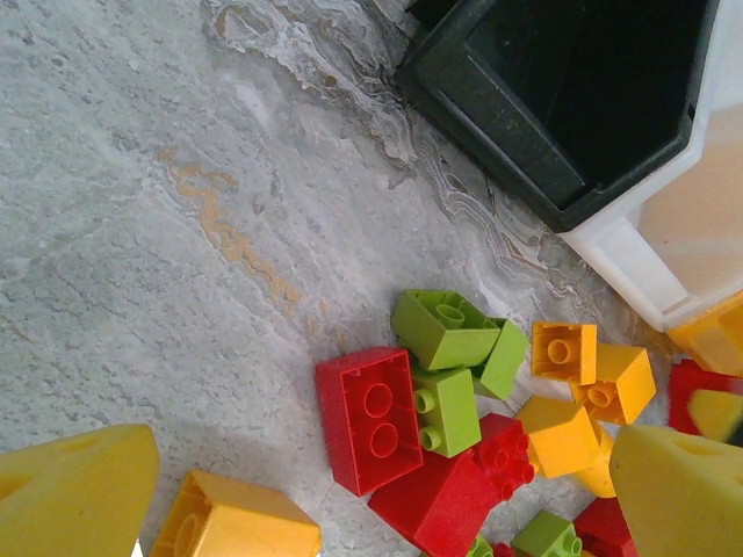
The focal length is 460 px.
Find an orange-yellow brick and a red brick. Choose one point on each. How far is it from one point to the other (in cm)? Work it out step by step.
Orange-yellow brick: at (238, 525), depth ≈ 13.2 cm
Red brick: at (372, 418), depth ≈ 17.6 cm
Gap across the image ≈ 4.2 cm
Depth gap = 17.6 - 13.2 = 4.4 cm
Distance = √(gap across the image² + depth gap²) = √(4.2² + 4.4²) = 6.1 cm
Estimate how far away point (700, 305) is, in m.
0.276
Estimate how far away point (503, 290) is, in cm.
24.7
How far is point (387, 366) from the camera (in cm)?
18.1
